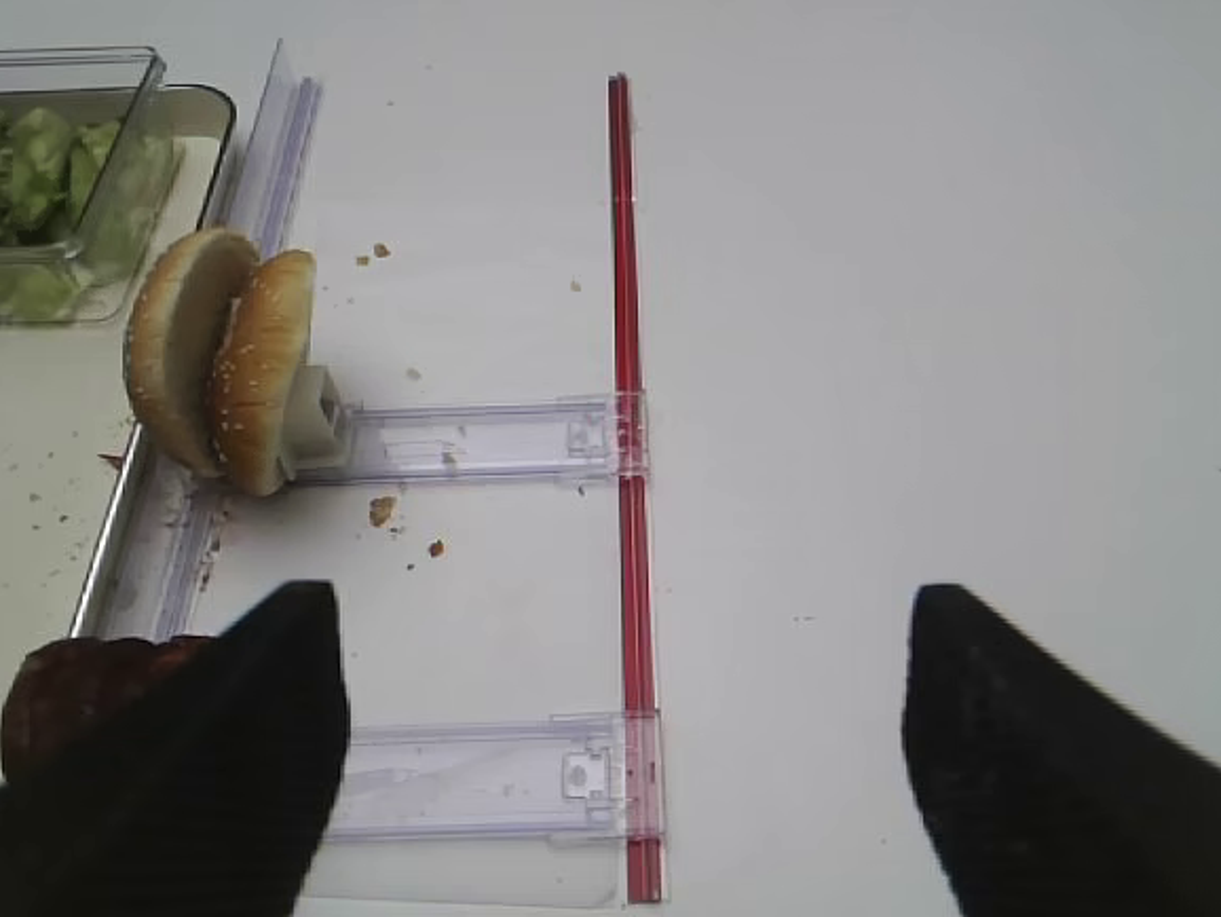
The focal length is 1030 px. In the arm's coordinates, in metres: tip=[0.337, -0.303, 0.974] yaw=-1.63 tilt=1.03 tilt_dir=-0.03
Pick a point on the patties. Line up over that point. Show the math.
Patties: pixel (72, 696)
Where the gripper would land: below the picture
Offset right in the picture ~ -0.162 m
Offset up in the picture ~ 0.060 m
Picture right, in the arm's axes = (cos(yaw), sin(yaw)) = (cos(-1.63), sin(-1.63)) = (-0.059, -0.998)
Picture up, in the arm's axes = (-sin(yaw), cos(yaw)) = (0.998, -0.059)
Move = offset right * picture right + offset up * picture up = -0.162 * (-0.059, -0.998) + 0.060 * (0.998, -0.059) = (0.069, 0.158) m
Goal = tip + move = (0.337, -0.303) + (0.069, 0.158) = (0.406, -0.145) m
Length of the move = sqrt(0.069**2 + 0.158**2) = 0.172 m
Lined up before moving (within 0.02 m)? 0.172 >= 0.02, so no
